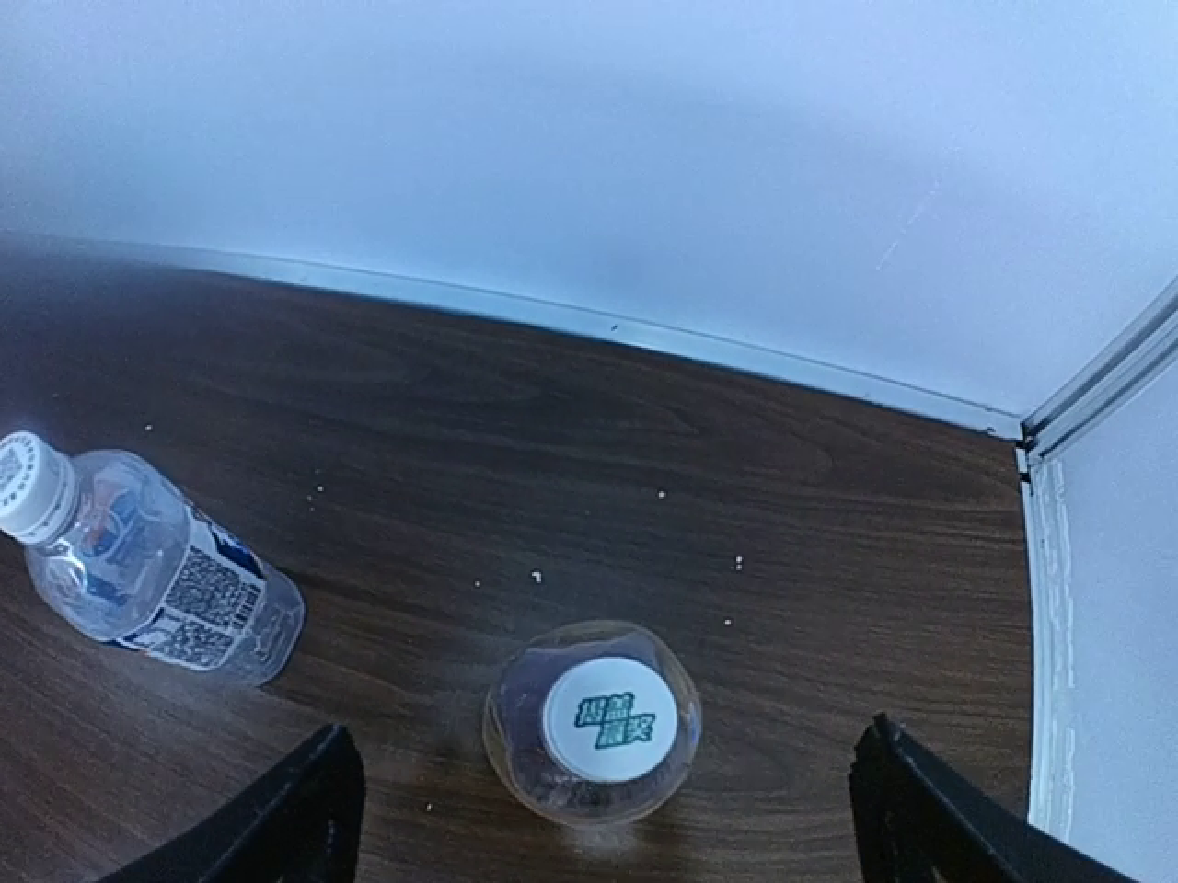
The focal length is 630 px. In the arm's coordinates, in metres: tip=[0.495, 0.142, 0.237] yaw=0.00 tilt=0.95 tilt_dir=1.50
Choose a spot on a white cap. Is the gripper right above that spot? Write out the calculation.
White cap: pixel (612, 716)
Where the gripper would land: (593, 772)
Gap right in the picture ≈ 0.004 m
Gap up in the picture ≈ 0.013 m
Picture right, in the arm's axes = (cos(yaw), sin(yaw)) = (cos(0.00), sin(0.00)) = (1.000, 0.000)
Picture up, in the arm's axes = (-sin(yaw), cos(yaw)) = (0.000, 1.000)
Move = gap right × picture right + gap up × picture up = 0.004 × (1.000, 0.000) + 0.013 × (0.000, 1.000) = (0.004, 0.013) m
Goal = tip + move = (0.495, 0.142) + (0.004, 0.013) = (0.499, 0.155) m
Distance to move = √(0.004² + 0.013²) = 0.014 m
Lined up (within 0.02 m)? 0.014 < 0.02, so yes
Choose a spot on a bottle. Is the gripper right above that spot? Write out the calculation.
Bottle: pixel (137, 569)
Where the gripper would land: (593, 772)
Gap right in the picture ≈ -0.148 m
Gap up in the picture ≈ 0.049 m
Picture right, in the arm's axes = (cos(yaw), sin(yaw)) = (cos(0.00), sin(0.00)) = (1.000, 0.000)
Picture up, in the arm's axes = (-sin(yaw), cos(yaw)) = (0.000, 1.000)
Move = gap right × picture right + gap up × picture up = -0.148 × (1.000, 0.000) + 0.049 × (0.000, 1.000) = (-0.148, 0.049) m
Goal = tip + move = (0.495, 0.142) + (-0.148, 0.049) = (0.347, 0.191) m
Distance to move = √((-0.148)² + 0.049²) = 0.156 m
Lined up (within 0.02 m)? 0.156 ≥ 0.02, so no
